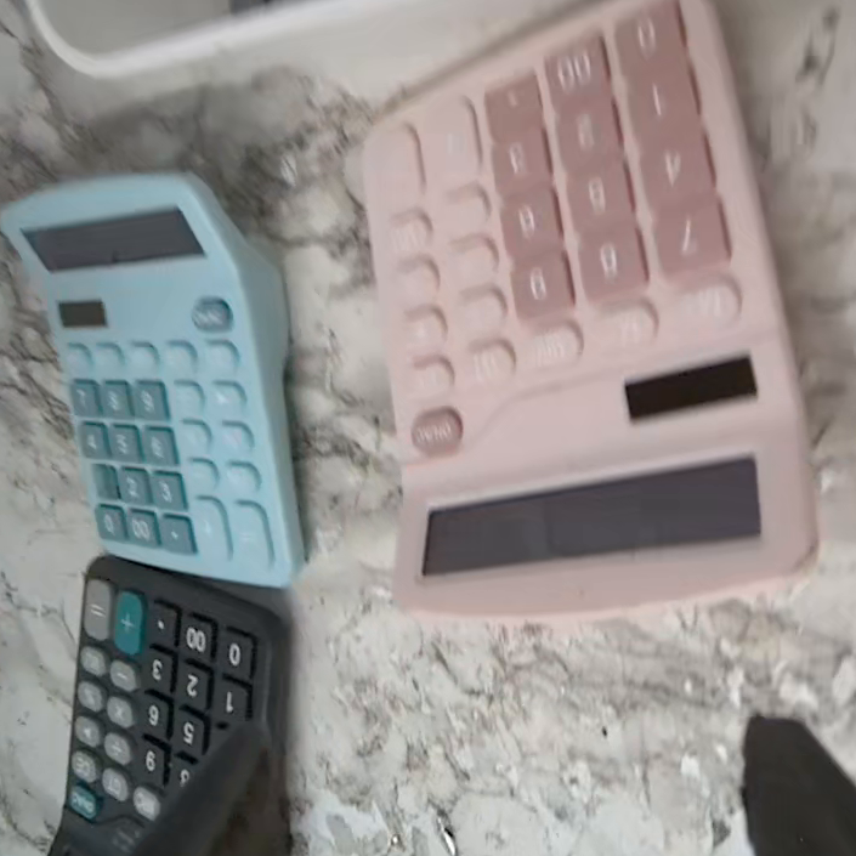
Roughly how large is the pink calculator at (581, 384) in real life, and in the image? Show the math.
Real size ≈ 14.5 cm
Edge pixels: (530, 35), (615, 610)
Size in pixels = √((615 − 530)² + (610 − 35)²) = 581 px
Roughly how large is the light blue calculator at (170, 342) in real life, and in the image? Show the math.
Real size ≈ 14.5 cm
Edge pixels: (118, 176), (246, 582)
Size in pixels = √((246 − 118)² + (582 − 176)²) = 426 px
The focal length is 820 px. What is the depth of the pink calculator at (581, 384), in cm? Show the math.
Distance = focal length × real size ÷ size in pixels = 820 × 14.5 ÷ 581 = 20.5 cm
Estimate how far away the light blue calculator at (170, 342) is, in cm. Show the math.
Distance = focal length × real size ÷ size in pixels = 820 × 14.5 ÷ 426 = 27.9 cm
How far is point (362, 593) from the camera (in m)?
0.294
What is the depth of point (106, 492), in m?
0.340
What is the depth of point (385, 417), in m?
0.283
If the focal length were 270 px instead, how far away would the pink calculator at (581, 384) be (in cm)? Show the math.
Distance = focal length × real size ÷ size in pixels = 270 × 14.5 ÷ 581 = 6.7 cm
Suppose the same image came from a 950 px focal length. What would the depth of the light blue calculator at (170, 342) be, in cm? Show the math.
Distance = focal length × real size ÷ size in pixels = 950 × 14.5 ÷ 426 = 32.3 cm
